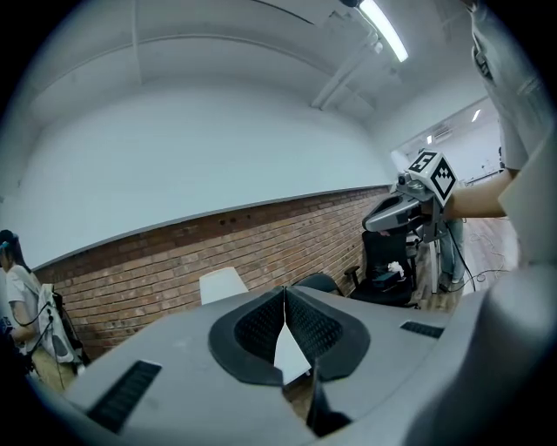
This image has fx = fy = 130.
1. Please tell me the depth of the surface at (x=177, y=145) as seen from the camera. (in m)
0.681
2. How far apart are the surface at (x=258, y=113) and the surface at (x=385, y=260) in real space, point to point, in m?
2.009
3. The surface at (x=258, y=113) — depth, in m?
1.069
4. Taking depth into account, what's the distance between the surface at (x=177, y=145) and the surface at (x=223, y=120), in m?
0.438
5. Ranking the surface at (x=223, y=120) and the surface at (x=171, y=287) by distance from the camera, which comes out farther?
surface at (x=223, y=120)
